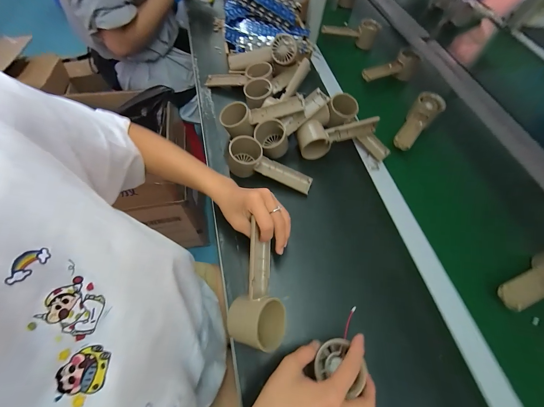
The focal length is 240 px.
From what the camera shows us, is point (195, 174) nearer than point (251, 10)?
Yes

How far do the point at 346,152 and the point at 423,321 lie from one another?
31.9 centimetres

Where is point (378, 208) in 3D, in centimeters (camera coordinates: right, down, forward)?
(19.4, 0.9, 43.0)

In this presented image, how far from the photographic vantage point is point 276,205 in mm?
319

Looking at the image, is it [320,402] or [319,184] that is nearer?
[320,402]

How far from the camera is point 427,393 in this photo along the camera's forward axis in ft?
1.068

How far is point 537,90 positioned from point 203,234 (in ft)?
4.153

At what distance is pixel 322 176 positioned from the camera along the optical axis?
471 mm

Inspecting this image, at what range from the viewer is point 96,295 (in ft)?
0.581

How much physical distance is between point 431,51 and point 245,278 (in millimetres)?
826

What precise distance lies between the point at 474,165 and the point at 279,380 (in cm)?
63.9

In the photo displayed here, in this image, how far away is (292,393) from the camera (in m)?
0.236

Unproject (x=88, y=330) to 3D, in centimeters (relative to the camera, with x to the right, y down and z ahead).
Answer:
(-13.0, 9.0, 16.8)

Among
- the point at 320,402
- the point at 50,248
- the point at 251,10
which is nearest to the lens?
the point at 50,248

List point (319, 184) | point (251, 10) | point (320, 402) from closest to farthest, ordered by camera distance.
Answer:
point (320, 402) → point (319, 184) → point (251, 10)

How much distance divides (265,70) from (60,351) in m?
0.557

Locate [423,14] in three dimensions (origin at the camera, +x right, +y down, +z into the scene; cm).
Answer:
(56.8, -71.0, 89.0)

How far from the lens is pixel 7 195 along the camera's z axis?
0.150 meters

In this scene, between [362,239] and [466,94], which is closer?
[362,239]

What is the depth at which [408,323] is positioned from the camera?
37.6cm

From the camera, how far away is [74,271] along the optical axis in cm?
16.9

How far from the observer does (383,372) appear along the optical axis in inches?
13.97

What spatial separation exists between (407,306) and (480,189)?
0.378 metres
